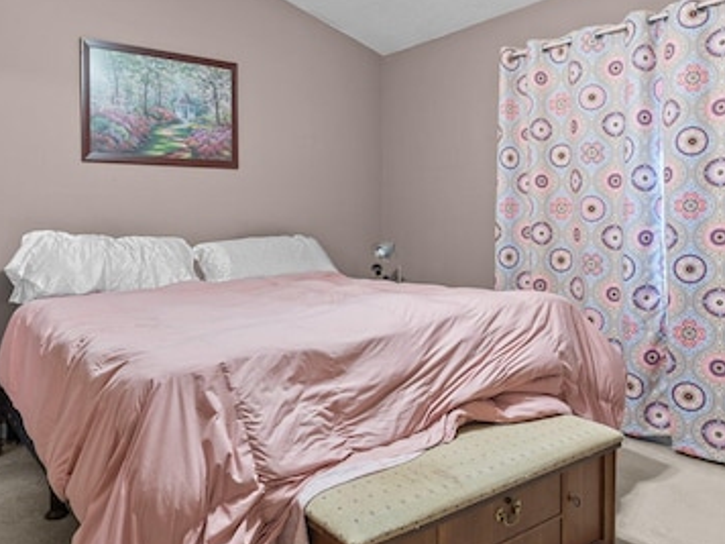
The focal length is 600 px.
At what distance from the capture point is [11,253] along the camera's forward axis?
2.89m

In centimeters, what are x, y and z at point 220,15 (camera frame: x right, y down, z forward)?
(-90, -163, 358)

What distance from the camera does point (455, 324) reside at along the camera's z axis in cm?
205

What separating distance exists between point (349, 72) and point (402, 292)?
7.44 ft

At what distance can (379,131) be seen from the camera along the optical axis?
179 inches

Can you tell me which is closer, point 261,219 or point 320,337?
point 320,337

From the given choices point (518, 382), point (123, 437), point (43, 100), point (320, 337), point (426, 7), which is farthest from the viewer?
point (426, 7)

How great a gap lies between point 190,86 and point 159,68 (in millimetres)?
210

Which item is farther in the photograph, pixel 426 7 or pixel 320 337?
pixel 426 7

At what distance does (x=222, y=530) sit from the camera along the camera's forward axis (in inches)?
52.3

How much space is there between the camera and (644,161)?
3116 mm

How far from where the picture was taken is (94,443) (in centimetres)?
144

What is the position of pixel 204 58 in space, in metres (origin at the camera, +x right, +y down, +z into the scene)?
(-0.98, -1.33, 3.52)

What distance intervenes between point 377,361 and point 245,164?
233 centimetres

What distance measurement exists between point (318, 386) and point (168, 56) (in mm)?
2549

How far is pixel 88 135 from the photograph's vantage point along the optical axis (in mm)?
3091

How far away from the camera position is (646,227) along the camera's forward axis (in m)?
3.12

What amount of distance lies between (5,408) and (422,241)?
2787 millimetres

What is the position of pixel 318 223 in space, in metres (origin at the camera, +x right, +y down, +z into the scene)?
(-0.32, -0.35, 4.20)

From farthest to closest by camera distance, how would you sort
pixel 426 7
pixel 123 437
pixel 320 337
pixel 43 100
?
pixel 426 7 > pixel 43 100 > pixel 320 337 > pixel 123 437

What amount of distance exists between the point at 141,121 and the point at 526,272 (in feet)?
7.91

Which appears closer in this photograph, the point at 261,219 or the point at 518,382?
the point at 518,382

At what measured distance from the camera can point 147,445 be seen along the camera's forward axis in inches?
51.3
